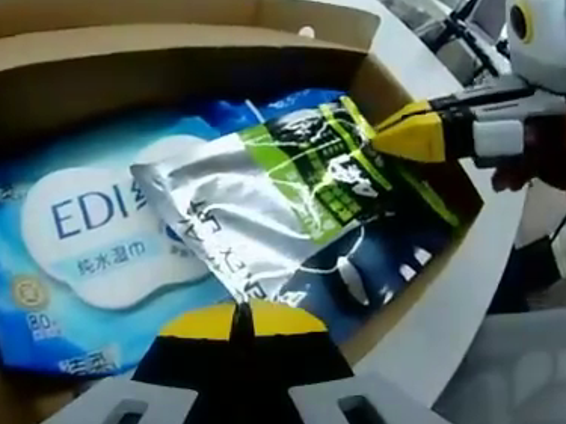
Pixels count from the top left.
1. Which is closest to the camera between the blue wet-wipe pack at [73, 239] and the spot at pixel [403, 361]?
The blue wet-wipe pack at [73, 239].
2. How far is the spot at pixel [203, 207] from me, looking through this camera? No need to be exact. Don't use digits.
Six inches.
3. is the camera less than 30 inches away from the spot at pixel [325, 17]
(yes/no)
Yes.
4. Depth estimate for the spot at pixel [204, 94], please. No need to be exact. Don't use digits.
Seven inches.
